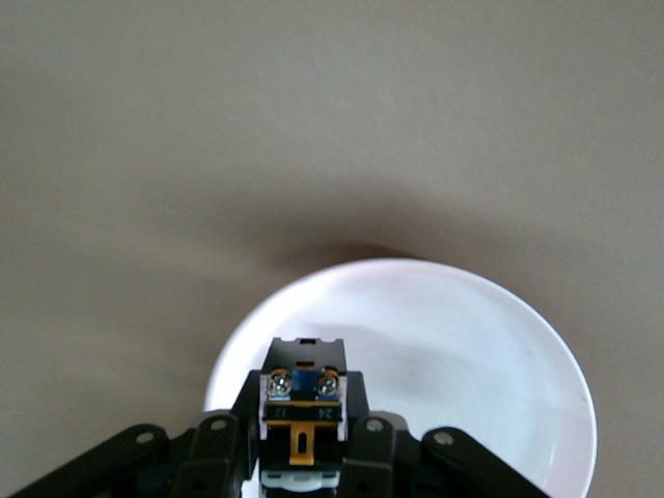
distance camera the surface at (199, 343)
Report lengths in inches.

8.5

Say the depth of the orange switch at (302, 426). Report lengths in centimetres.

12.4

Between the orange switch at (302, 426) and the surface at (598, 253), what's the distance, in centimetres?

15.9

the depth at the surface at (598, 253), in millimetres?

189

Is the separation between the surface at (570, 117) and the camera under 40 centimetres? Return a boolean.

True

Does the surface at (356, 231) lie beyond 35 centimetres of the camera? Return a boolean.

False

